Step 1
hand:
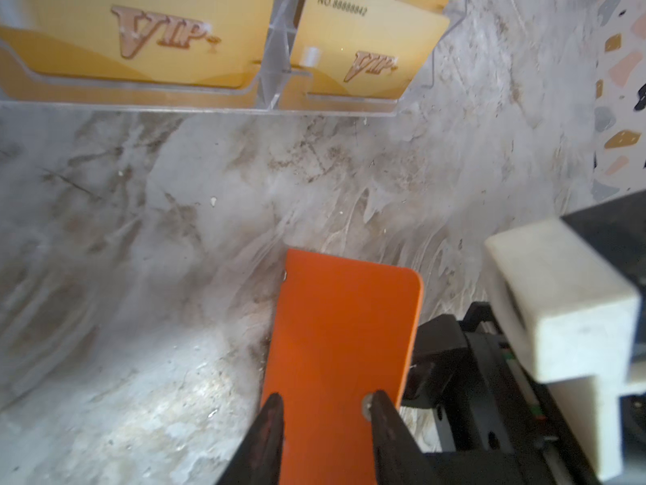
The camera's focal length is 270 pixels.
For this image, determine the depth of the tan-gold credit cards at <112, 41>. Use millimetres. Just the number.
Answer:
95
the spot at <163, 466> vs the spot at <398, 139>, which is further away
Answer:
spot at <398, 139>
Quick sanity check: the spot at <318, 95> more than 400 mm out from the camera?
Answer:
No.
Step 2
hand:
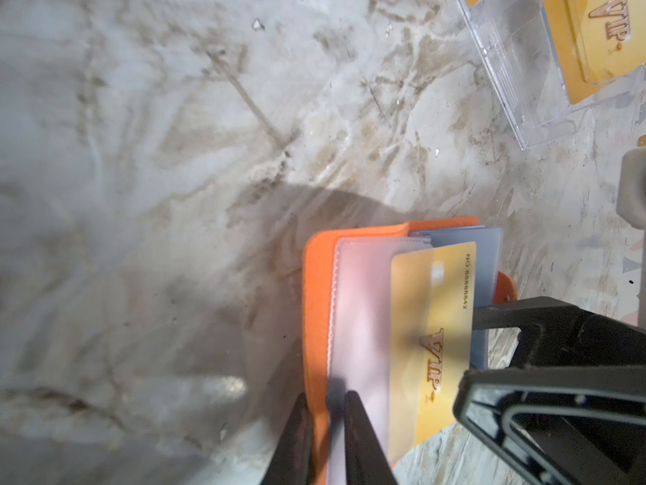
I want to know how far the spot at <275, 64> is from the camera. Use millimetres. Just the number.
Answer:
96
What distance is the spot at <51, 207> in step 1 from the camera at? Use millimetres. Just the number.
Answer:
104
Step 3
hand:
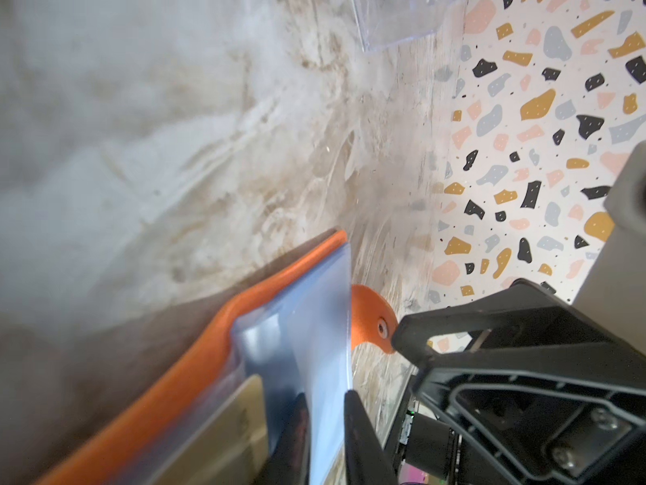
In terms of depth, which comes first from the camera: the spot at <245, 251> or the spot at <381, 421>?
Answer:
spot at <245, 251>
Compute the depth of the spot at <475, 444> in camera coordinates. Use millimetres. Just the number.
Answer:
102
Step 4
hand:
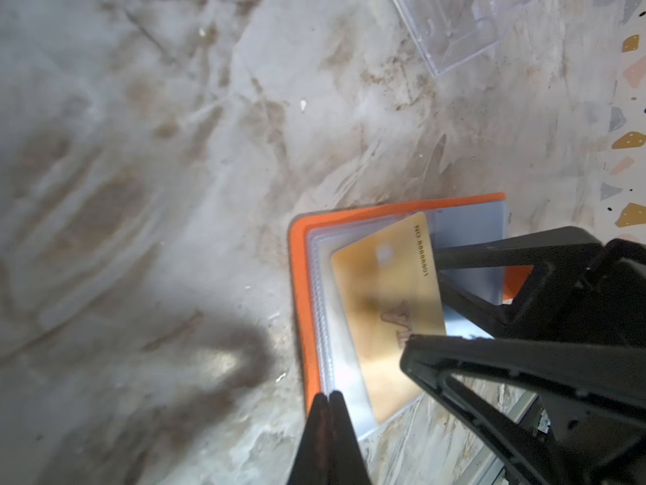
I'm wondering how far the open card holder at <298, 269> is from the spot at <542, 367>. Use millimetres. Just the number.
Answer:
82
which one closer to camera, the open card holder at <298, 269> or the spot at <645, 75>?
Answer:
open card holder at <298, 269>
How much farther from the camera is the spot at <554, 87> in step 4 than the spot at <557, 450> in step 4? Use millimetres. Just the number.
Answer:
175
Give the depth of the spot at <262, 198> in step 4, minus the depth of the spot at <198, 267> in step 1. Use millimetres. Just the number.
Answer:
-33
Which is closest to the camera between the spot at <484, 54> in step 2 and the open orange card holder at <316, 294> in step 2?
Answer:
open orange card holder at <316, 294> in step 2
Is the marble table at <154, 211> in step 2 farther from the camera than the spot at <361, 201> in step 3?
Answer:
No.
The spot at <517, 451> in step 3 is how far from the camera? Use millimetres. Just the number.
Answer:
102
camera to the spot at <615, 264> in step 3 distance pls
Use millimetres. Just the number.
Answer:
120
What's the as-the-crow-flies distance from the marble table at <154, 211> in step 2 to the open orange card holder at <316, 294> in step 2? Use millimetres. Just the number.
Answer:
52
